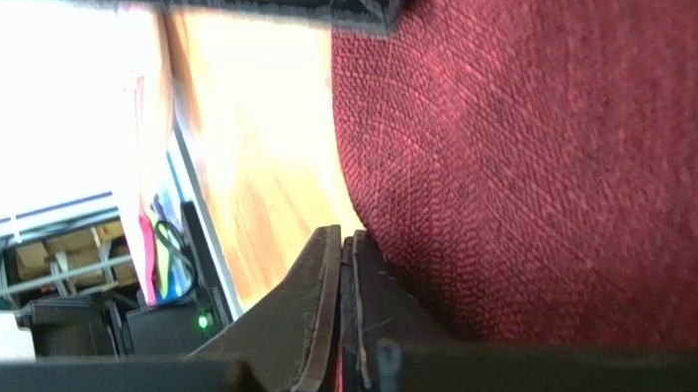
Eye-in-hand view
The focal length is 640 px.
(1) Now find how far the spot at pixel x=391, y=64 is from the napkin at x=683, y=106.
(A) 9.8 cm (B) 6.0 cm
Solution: B
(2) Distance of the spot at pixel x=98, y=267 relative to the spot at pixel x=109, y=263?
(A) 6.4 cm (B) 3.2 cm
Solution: A
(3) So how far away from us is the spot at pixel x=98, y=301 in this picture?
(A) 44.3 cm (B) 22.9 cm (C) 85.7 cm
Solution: A
